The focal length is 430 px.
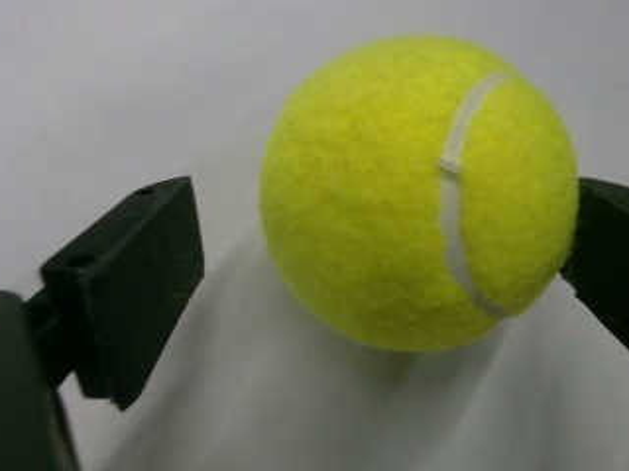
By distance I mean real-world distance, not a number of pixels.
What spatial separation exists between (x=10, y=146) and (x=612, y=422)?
0.186 meters

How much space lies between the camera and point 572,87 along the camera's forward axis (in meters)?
0.161

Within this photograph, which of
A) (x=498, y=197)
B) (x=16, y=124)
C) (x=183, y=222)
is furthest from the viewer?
(x=16, y=124)

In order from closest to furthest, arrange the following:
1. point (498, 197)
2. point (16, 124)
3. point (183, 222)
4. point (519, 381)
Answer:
point (498, 197) < point (183, 222) < point (519, 381) < point (16, 124)

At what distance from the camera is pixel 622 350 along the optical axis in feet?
0.377

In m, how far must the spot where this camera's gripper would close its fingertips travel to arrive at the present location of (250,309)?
0.040

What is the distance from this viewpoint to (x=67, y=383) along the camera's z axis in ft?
0.334

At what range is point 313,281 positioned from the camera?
0.256 feet

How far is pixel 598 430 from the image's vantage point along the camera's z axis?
0.345 feet

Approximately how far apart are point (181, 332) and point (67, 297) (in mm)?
49

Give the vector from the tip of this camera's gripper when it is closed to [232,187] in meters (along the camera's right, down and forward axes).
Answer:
(-0.039, -0.010, 0.024)

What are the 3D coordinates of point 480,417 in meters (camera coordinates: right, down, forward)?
(0.043, 0.047, 0.105)

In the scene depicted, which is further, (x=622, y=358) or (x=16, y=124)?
(x=16, y=124)

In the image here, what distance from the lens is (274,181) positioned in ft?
0.262

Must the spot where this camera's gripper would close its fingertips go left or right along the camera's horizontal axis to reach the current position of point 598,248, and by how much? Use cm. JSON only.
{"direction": "right", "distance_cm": 4.1}

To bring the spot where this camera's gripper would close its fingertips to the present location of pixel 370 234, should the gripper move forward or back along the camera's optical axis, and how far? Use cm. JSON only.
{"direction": "back", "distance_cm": 3.9}

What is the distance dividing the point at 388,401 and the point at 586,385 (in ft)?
0.185

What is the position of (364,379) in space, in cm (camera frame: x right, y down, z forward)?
(1.3, 3.7, 10.8)

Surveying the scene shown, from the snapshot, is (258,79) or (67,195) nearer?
(67,195)

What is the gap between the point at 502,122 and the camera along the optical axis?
0.060m

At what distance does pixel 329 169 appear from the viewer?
0.070m

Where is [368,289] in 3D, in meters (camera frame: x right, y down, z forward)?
(0.009, 0.009, 0.072)

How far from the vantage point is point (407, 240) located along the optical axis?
0.067 metres

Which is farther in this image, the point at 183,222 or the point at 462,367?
the point at 462,367

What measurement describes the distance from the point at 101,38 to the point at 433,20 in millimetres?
125

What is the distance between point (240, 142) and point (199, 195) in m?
0.023
